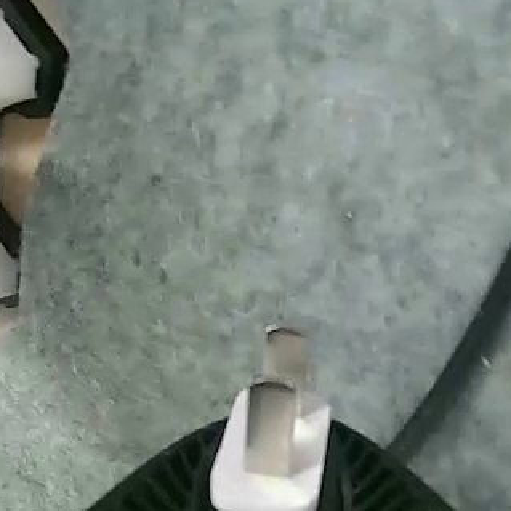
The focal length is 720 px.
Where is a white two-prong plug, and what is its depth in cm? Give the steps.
Location: (271, 458)
Opposite edges: (213, 464), (319, 489)
Span in pixels = √((319 - 213)² + (489 - 464)²) = 109 px
Actual span ≈ 1.7 cm
Distance = focal length × actual span / span in pixels = 720 × 1.7 / 109 = 11.2 cm
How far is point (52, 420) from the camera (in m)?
0.21
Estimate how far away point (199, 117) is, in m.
0.16
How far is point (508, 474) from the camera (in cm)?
14.8
